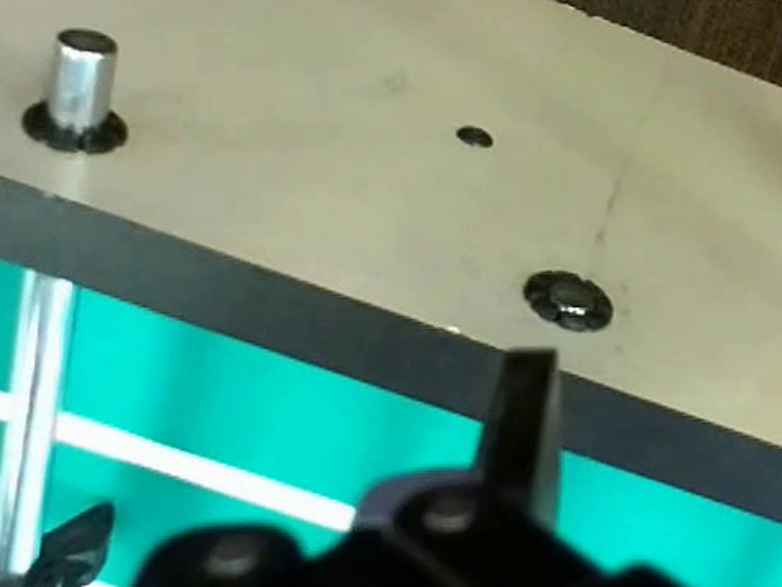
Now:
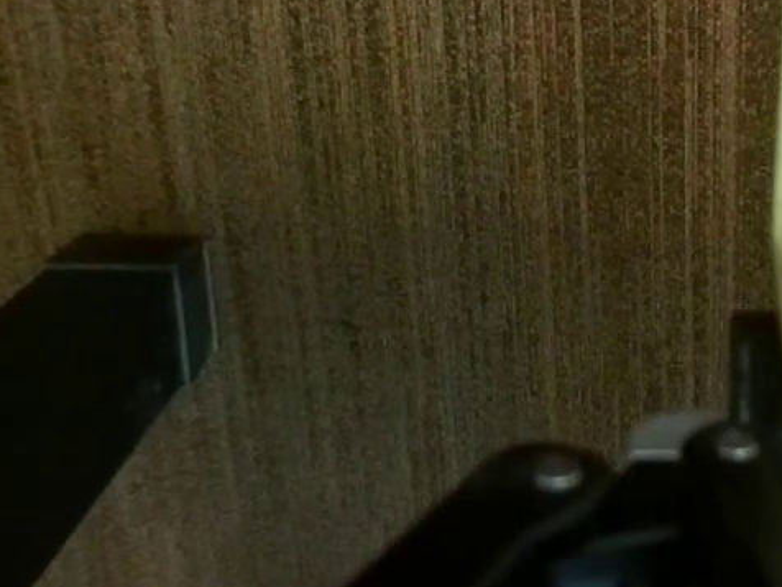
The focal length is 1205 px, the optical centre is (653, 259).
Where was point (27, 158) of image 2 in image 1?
out of view
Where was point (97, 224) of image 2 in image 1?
out of view
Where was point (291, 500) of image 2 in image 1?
hidden
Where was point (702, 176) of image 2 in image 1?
out of view
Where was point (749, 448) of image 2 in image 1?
on the gripper
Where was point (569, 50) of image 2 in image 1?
out of view
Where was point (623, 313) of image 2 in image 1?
out of view
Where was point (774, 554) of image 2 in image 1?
on the gripper
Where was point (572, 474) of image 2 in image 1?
on the gripper
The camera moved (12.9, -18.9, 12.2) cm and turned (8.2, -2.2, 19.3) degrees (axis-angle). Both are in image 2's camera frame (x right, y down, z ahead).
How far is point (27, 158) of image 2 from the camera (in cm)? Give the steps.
Same point in image 1: out of view, so can't triangulate
Depth by eye: about 99.3 cm
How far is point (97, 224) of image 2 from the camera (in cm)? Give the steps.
Same point in image 1: out of view, so can't triangulate
Depth by eye: about 101.4 cm
